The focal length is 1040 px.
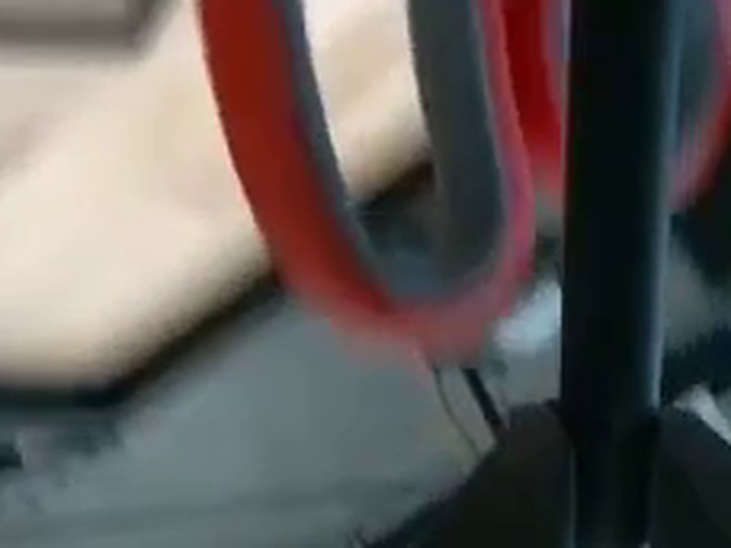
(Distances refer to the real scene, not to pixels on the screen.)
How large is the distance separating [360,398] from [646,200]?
11.768 feet

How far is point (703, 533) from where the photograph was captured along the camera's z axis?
0.079 meters

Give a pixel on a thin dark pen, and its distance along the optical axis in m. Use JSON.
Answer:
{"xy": [623, 88], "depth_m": 0.097}

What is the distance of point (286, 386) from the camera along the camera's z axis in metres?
3.251

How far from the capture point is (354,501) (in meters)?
4.744

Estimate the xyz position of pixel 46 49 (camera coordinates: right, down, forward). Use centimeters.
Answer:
(-8.1, -5.8, 28.6)

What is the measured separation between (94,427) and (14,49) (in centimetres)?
23.3

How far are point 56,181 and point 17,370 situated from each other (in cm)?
13.1

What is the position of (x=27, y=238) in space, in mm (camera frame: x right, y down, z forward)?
(-108, -11, 360)

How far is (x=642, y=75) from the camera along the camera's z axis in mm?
97

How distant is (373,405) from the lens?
3743mm

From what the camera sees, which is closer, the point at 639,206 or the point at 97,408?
the point at 639,206

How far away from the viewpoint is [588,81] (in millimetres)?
99

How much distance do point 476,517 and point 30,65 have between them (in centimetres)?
24.1

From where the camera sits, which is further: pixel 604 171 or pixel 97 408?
pixel 97 408

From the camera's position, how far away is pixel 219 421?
3.261 meters

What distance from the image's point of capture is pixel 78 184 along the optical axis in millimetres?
344
